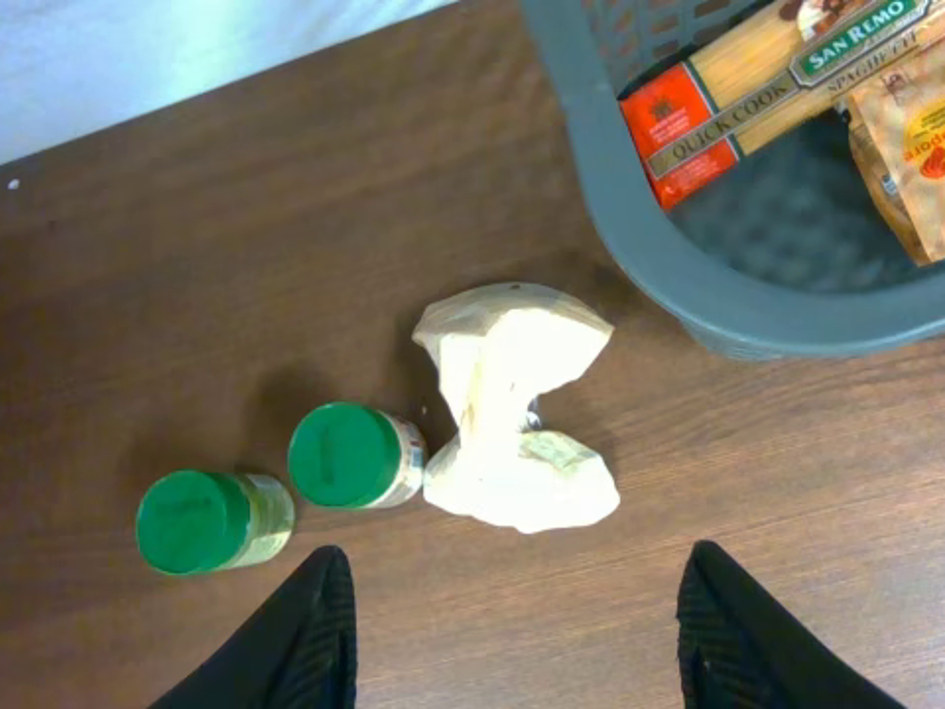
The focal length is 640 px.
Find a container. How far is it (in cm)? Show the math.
Pixel: (215, 515)
Edges: (215, 473), (215, 570)
Span in pixels = 570 - 473 = 97 px
Physical span ≈ 6.0 cm
Depth = focal length × physical span / span in pixels = 640 × 6.0 / 97 = 39.6 cm
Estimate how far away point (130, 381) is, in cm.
53.2
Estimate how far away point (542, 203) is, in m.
0.501
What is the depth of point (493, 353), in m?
0.406
